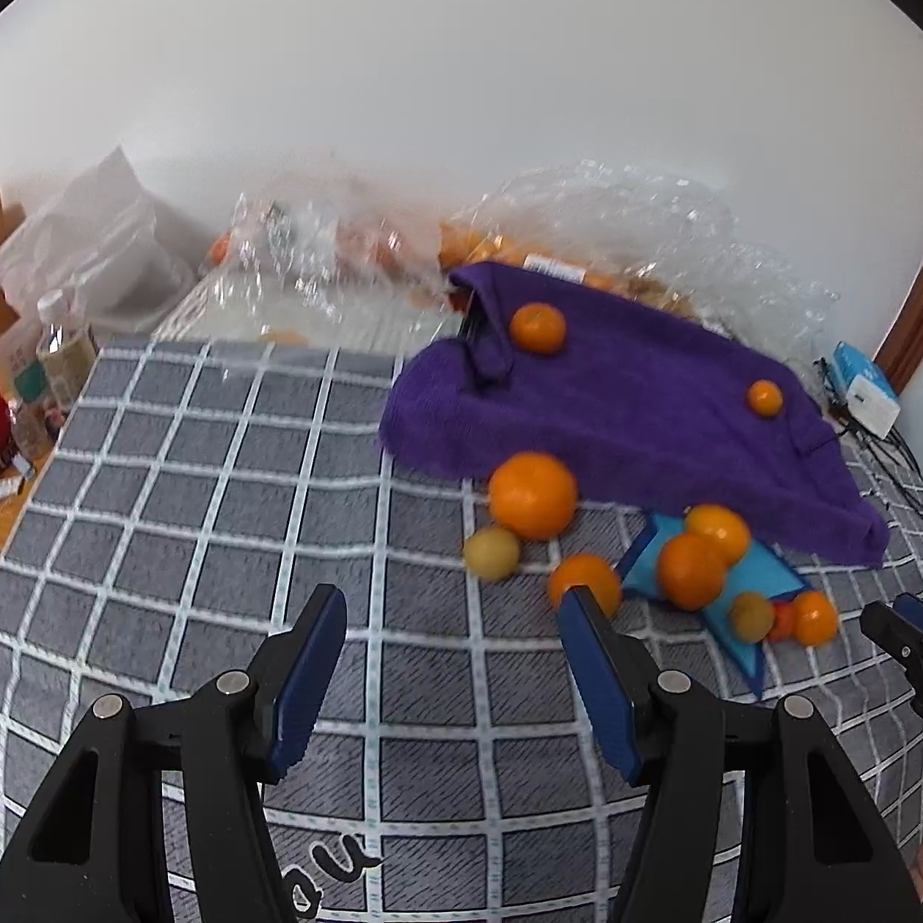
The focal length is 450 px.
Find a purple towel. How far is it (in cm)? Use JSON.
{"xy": [641, 401], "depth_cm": 30.5}
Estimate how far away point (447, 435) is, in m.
0.221
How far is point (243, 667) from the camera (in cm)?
15.3
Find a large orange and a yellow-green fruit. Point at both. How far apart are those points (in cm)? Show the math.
Large orange: at (531, 487), depth ~ 20.0 cm
Yellow-green fruit: at (490, 550), depth ~ 19.1 cm
Offset across the image ~ 3.3 cm
Depth offset = 20.0 - 19.1 = 0.9 cm
Straight-line distance = sqrt(offset across the image**2 + depth offset**2) = sqrt(3.3**2 + 0.9**2) = 3.4 cm
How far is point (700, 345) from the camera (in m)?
0.359
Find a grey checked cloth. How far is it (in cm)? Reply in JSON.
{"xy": [213, 480], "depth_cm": 20.7}
